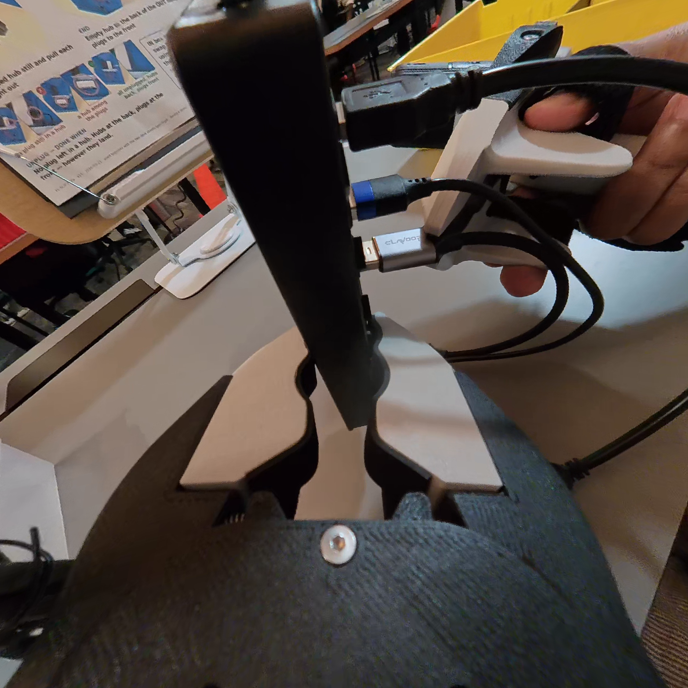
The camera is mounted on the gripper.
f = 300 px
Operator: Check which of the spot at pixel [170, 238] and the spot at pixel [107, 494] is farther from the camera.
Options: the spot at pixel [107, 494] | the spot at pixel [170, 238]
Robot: the spot at pixel [170, 238]
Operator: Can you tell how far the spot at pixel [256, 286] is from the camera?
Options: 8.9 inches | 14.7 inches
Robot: 14.7 inches
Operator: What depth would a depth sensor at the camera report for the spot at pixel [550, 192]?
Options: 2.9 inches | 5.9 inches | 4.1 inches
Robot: 5.9 inches
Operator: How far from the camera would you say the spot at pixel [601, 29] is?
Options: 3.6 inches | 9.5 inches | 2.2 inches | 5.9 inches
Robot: 9.5 inches
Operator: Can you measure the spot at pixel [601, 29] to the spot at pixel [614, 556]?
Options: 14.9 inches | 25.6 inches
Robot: 14.9 inches
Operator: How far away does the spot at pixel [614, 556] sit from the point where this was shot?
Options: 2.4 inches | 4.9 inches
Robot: 4.9 inches
